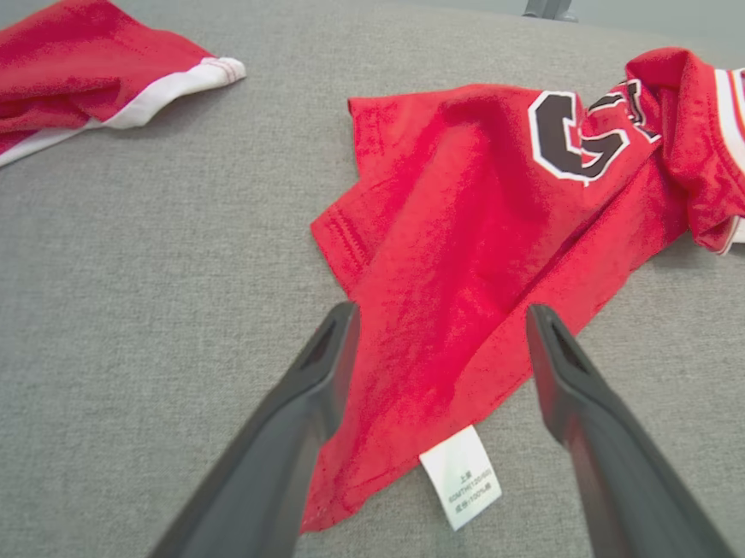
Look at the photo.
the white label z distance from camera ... 16.9 cm
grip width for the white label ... 2.5 cm
